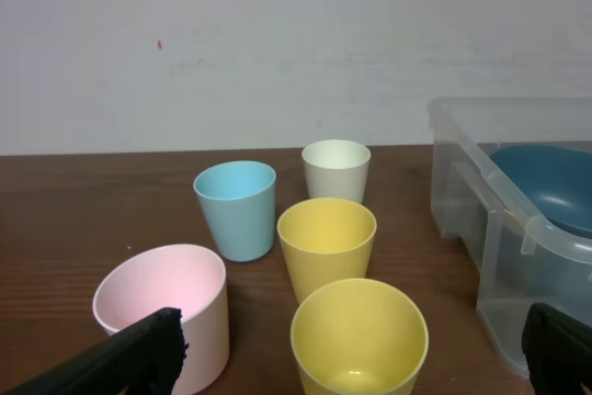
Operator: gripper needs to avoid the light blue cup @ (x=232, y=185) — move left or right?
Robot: right
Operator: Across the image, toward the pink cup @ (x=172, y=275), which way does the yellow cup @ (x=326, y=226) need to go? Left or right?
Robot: left
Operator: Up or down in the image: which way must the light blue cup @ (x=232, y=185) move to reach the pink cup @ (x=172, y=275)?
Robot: down
